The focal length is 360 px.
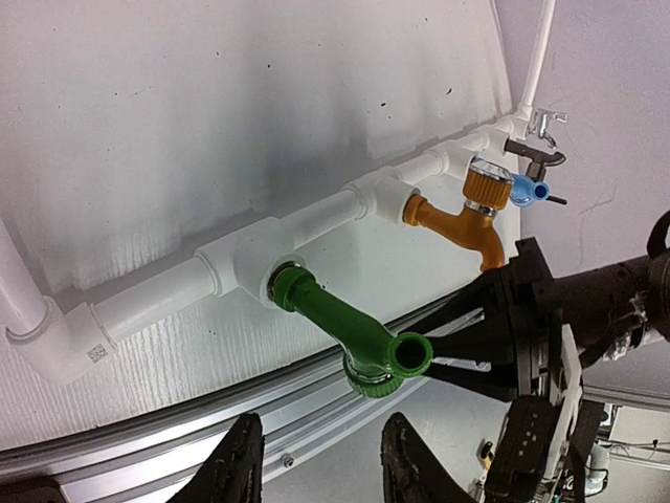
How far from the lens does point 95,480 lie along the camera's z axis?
16.4 cm

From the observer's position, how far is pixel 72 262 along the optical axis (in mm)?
174

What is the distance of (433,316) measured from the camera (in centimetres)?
22.4

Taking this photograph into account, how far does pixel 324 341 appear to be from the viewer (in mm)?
316

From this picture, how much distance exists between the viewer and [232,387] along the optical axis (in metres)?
0.25

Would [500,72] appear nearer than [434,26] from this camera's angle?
No

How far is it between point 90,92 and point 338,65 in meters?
0.23

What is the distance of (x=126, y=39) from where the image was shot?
7.15 inches

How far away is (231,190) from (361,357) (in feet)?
0.49

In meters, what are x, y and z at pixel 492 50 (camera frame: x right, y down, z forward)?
(0.342, -0.401, 0.607)

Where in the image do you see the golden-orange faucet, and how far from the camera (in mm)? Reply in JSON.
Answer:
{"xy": [461, 219], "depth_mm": 270}

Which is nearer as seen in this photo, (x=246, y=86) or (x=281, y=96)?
(x=246, y=86)

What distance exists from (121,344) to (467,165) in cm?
38.2

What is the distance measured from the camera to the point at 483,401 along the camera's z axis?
1.946 feet

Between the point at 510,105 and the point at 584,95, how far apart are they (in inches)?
6.87

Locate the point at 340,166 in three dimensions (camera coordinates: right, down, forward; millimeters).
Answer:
(13, -73, 321)

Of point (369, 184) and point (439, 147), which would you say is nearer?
point (369, 184)

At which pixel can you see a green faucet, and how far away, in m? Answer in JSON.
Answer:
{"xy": [336, 327], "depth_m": 0.180}

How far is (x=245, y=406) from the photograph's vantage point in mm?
248
